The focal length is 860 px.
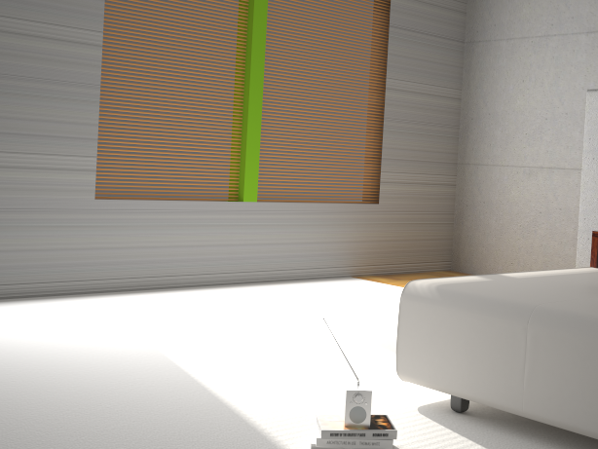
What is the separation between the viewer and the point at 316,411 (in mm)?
3536

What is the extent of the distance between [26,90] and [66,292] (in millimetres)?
1401

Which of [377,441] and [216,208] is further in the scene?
[216,208]

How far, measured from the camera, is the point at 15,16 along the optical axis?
5694mm

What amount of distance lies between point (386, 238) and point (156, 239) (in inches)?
95.4

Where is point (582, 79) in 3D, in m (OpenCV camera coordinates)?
(2.53, -1.29, 7.46)

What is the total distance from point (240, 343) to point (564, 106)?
4.29 metres

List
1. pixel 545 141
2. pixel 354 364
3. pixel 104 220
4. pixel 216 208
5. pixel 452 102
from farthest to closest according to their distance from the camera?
pixel 452 102 > pixel 545 141 > pixel 216 208 > pixel 104 220 > pixel 354 364

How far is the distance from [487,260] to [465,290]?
16.1 feet

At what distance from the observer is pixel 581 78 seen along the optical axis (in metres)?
7.47

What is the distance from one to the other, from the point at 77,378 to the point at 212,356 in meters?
0.74

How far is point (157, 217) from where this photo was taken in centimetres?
649

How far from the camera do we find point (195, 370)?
413 centimetres

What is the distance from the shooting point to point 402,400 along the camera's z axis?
3744 mm

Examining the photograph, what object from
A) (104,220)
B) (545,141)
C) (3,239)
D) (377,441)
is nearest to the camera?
(377,441)

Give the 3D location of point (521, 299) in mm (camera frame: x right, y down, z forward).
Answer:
(874, 295, 3338)

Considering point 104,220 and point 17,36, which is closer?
point 17,36

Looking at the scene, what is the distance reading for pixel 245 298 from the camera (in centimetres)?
632

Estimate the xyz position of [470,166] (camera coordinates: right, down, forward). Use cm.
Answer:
(171, -58, 846)

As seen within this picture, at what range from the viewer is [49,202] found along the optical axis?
596 cm

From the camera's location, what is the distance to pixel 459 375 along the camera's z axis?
136 inches

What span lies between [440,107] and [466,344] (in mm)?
5242

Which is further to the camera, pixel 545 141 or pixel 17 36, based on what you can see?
pixel 545 141
